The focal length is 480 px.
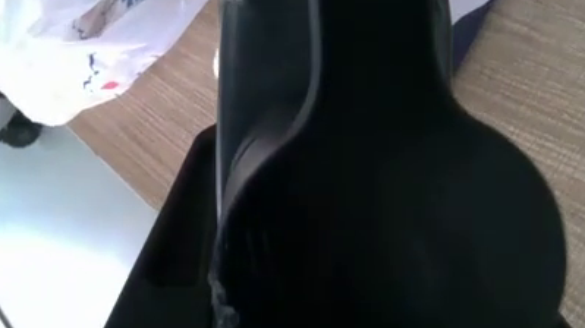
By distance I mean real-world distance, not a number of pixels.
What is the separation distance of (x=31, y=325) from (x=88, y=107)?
1764 mm

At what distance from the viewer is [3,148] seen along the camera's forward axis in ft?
6.358

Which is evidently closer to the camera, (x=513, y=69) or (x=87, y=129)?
(x=513, y=69)

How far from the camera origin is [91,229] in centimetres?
155.9

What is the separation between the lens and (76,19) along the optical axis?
28.6 centimetres

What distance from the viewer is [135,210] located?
4.718 feet

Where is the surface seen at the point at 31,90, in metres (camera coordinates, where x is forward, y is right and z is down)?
(0.326, -0.184, -0.052)

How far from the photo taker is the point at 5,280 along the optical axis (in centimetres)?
188.2

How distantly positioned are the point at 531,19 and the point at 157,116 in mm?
225

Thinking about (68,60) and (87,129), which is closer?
(68,60)

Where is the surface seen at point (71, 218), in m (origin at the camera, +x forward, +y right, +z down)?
(1.634, -0.776, 0.193)

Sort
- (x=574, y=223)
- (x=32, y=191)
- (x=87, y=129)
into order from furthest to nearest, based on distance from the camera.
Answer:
(x=32, y=191) → (x=87, y=129) → (x=574, y=223)

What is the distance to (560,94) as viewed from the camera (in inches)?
7.44

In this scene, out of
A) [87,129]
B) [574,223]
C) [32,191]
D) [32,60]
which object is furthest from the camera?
[32,191]

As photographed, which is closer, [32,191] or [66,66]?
[66,66]

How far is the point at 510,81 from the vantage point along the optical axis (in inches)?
7.83

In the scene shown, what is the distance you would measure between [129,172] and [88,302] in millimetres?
1418

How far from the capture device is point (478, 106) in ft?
0.675

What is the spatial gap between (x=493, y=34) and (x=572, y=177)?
0.214 ft

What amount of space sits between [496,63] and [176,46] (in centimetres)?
19.8

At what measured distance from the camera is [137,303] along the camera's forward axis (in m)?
0.077

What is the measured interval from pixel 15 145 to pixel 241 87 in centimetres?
191.2

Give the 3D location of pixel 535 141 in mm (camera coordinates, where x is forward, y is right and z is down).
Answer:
(193, 95, -9)
